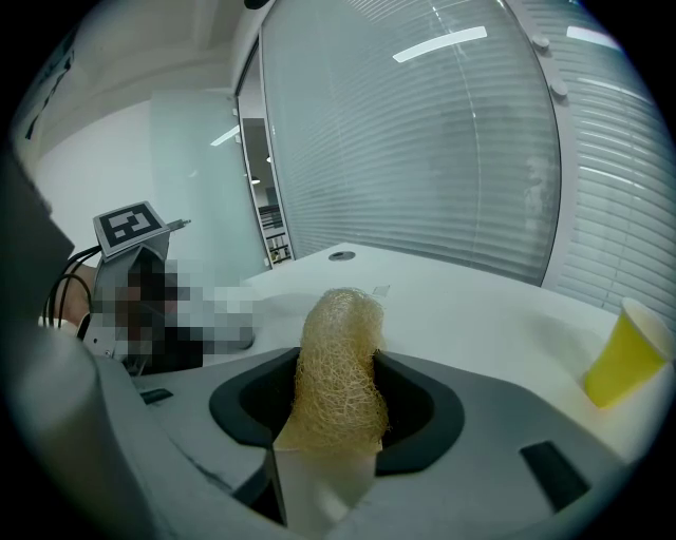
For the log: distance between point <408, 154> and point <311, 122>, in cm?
43.5 centimeters
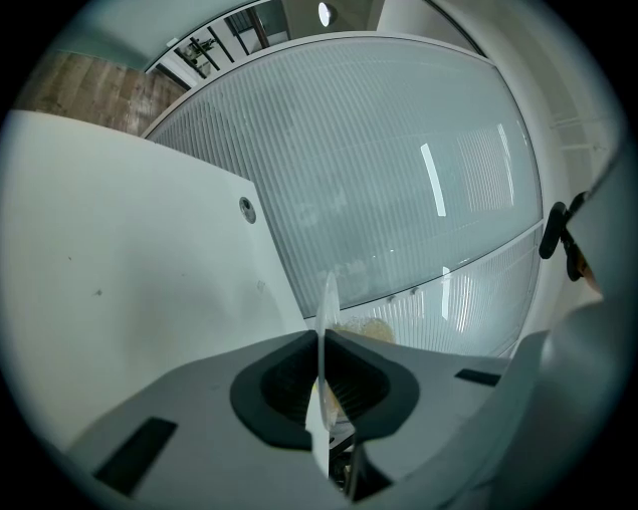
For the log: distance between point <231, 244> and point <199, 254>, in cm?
7.7 centimeters
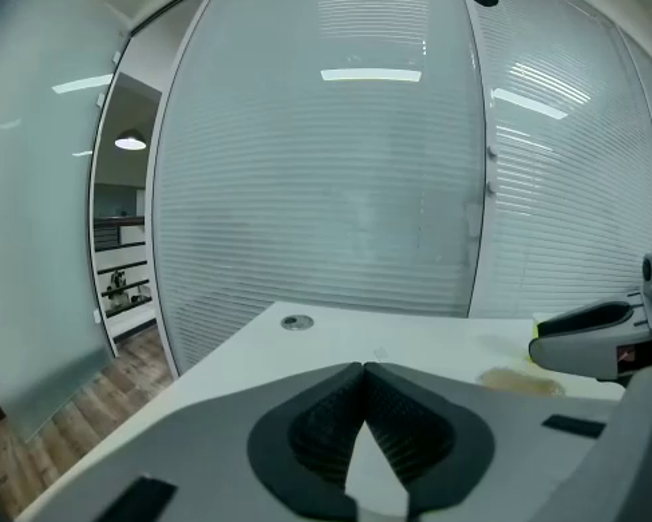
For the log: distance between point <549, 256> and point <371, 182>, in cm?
57.5 centimeters
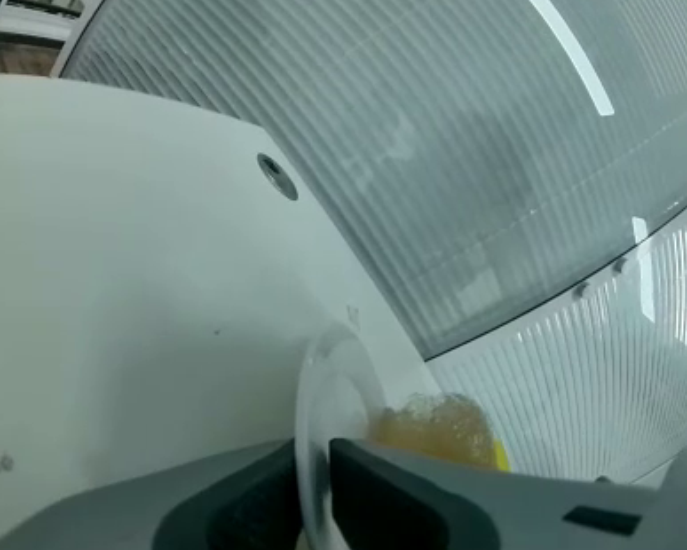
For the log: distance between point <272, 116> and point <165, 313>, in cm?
42.7 centimeters
